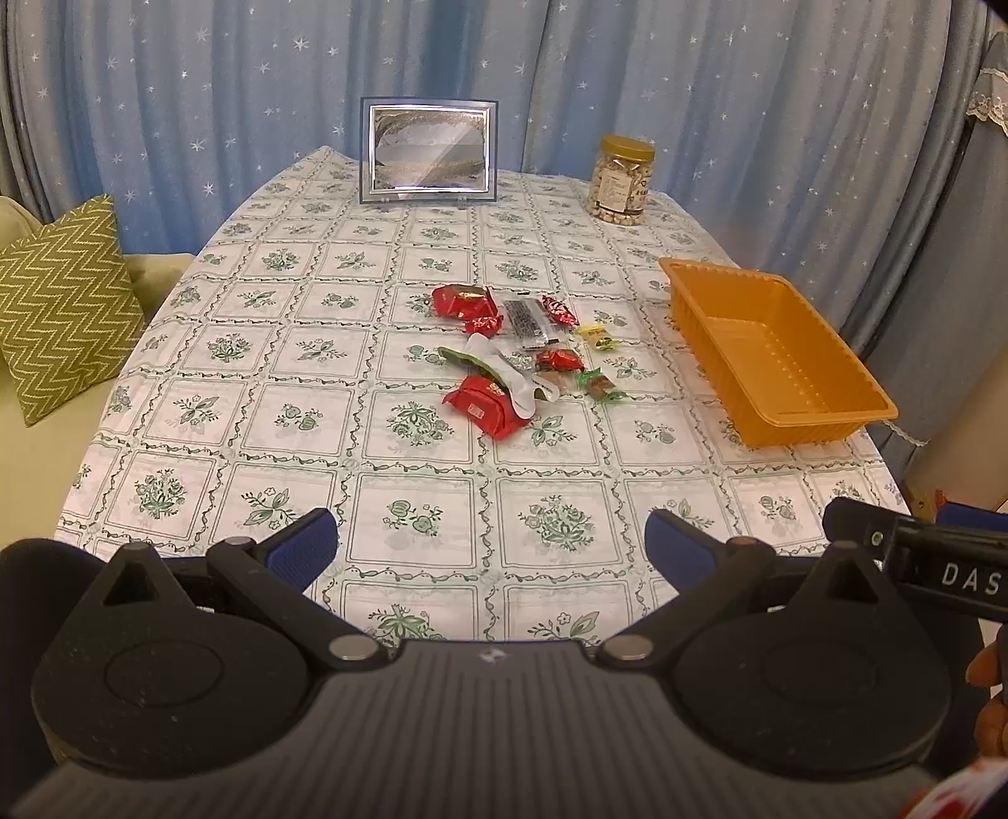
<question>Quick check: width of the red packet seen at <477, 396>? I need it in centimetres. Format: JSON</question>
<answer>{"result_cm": 3.5}</answer>
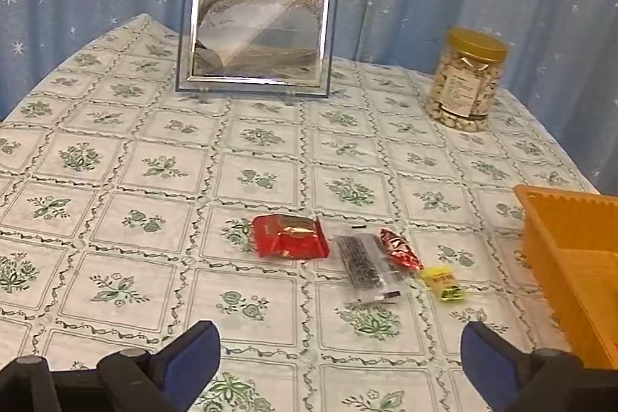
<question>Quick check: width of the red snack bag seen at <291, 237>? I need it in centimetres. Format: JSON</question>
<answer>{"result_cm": 3.8}</answer>
